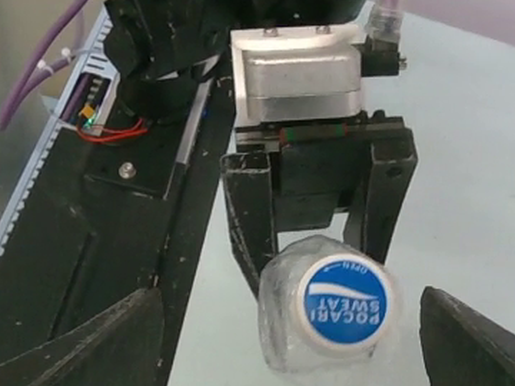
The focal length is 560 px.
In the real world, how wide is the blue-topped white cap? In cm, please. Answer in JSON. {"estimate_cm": 2.9}
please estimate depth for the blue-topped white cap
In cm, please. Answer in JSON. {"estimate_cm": 16.5}
